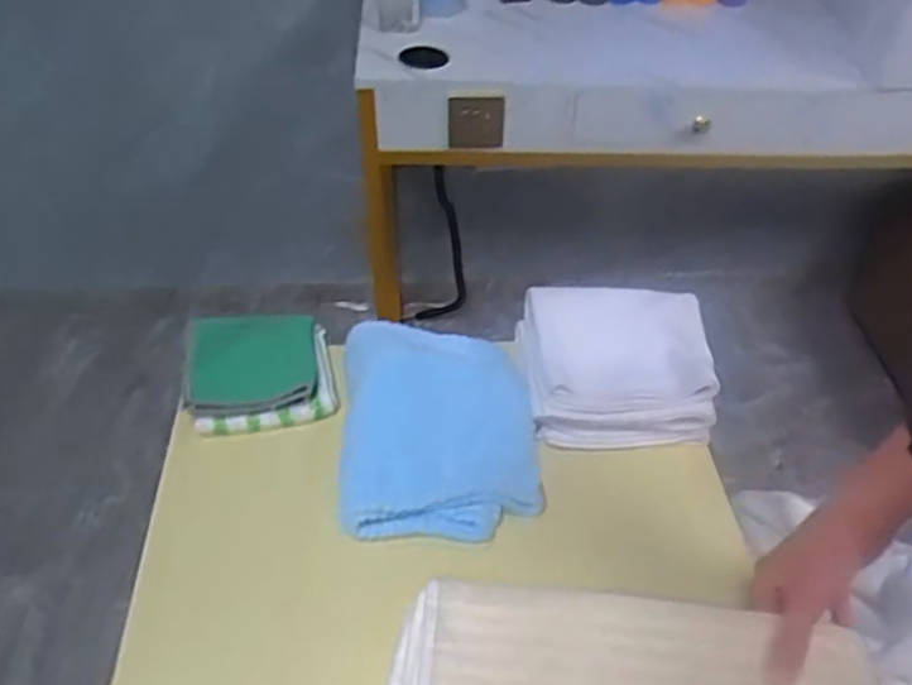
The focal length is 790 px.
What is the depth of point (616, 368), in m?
0.727
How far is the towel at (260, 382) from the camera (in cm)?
76.1
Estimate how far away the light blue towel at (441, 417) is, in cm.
72.2
